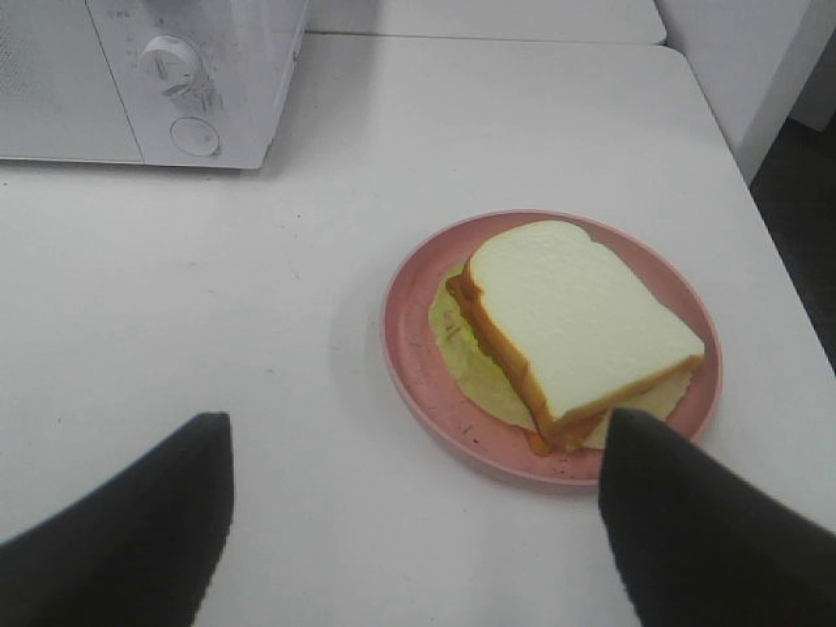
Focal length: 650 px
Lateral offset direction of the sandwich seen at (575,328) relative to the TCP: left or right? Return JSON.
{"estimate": "right"}
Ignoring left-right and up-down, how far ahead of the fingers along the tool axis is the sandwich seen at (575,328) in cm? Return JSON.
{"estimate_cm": 24.1}
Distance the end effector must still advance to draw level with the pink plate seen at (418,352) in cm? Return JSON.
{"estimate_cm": 27.0}
